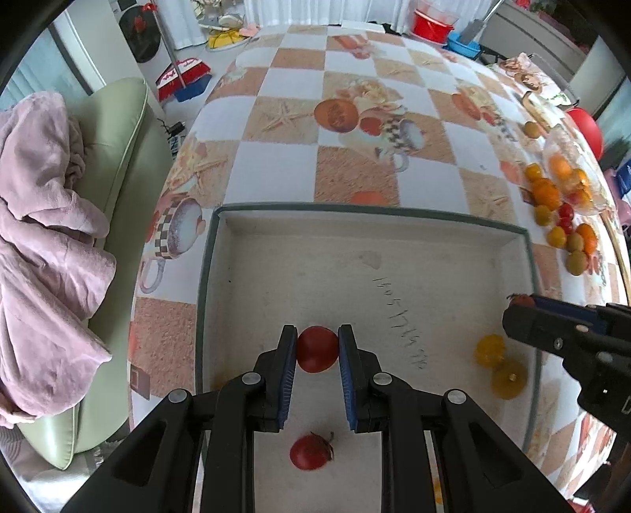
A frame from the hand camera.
Estimate the distance from the camera to the point at (220, 114).
about 182 millimeters
For this image, determine the depth of the point at (312, 464).
about 101 millimeters
Looking at this photo, what's the depth of the point at (468, 317)?
about 142 millimeters
